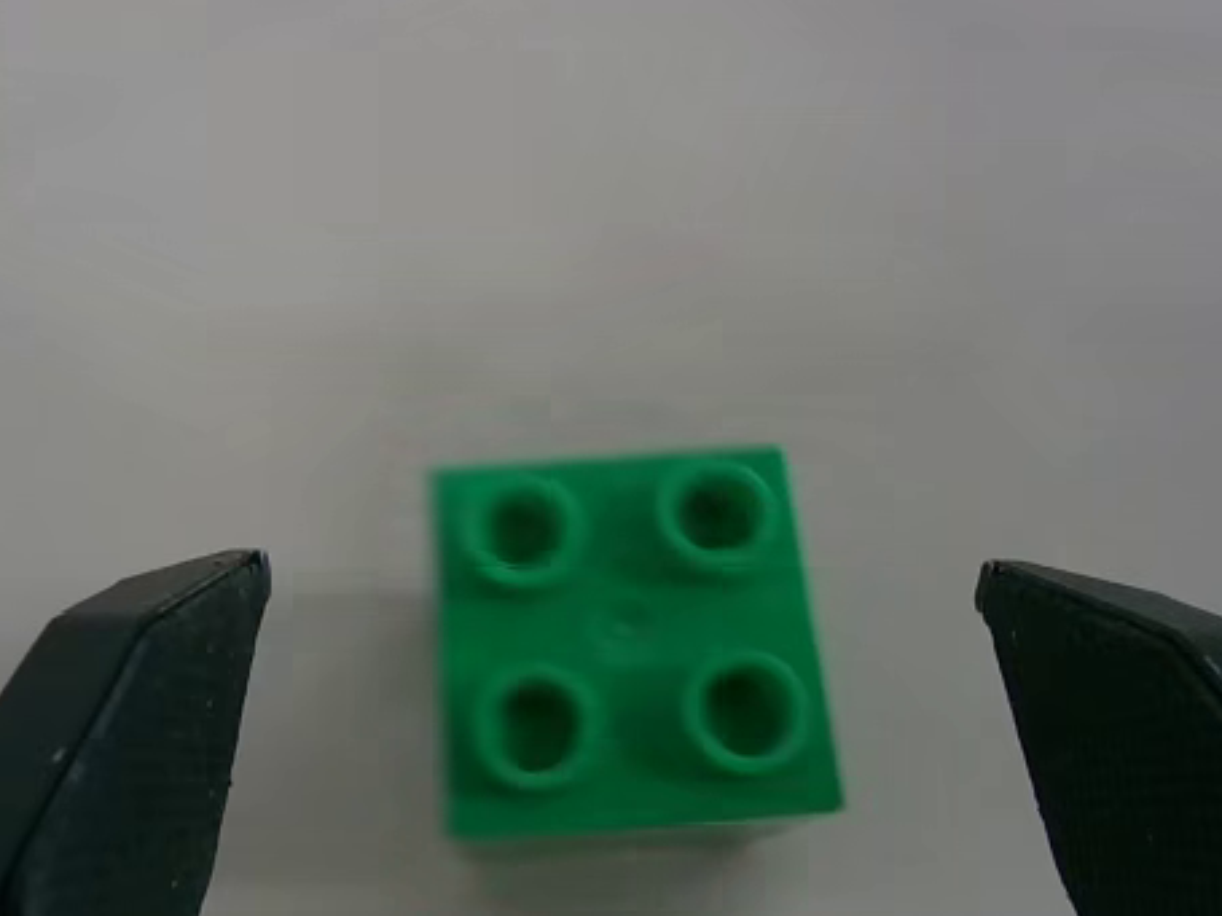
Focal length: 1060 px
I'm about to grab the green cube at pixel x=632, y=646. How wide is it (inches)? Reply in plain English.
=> The green cube at pixel x=632, y=646 is roughly 1.4 in across.
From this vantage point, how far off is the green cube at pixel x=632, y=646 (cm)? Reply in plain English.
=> Relative to the camera, the green cube at pixel x=632, y=646 sits at a depth of 9.9 cm.
